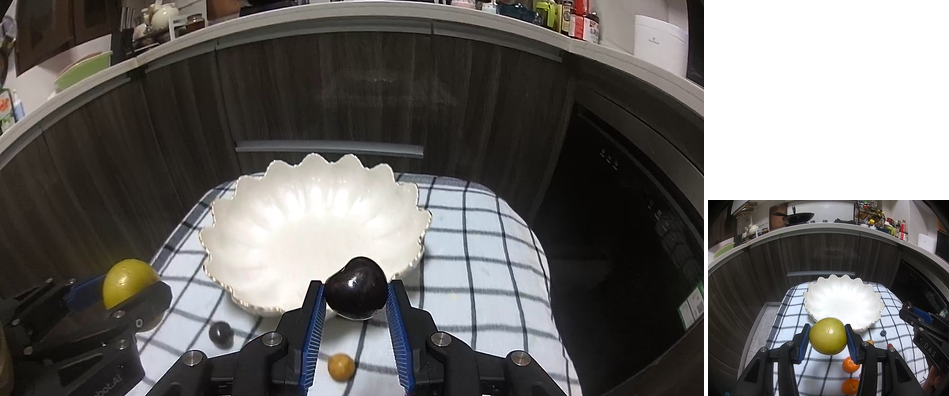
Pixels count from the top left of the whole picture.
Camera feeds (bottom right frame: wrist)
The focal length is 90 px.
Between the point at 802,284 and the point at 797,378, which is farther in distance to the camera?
the point at 802,284

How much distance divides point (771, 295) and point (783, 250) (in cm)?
52.5

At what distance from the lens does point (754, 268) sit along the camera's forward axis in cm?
64.5

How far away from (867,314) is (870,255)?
21.34 inches

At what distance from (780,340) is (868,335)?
0.281 m

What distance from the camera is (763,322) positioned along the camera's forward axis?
84.5cm

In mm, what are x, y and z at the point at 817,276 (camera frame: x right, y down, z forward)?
(-79, -219, 746)

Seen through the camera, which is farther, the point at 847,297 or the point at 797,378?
the point at 847,297

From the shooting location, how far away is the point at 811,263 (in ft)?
2.195

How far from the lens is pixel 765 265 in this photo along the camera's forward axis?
64.2 centimetres

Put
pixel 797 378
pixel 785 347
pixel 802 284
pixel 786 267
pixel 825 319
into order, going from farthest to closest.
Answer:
pixel 786 267, pixel 802 284, pixel 797 378, pixel 825 319, pixel 785 347

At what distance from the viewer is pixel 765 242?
0.501 meters

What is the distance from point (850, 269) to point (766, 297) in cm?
94.7

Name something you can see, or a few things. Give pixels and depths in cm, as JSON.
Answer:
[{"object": "green fruit", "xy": [828, 336], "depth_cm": 8.9}, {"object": "white bowl", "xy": [866, 296], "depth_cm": 36.9}, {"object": "checked cloth", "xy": [786, 320], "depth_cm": 30.1}, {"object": "blueberry", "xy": [883, 332], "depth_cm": 25.4}]

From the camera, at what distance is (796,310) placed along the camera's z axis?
343 millimetres

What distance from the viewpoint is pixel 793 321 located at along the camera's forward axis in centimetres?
30.1

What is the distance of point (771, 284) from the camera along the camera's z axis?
2.587 ft

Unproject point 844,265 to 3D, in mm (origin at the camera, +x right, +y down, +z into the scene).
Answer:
(135, -294, 679)
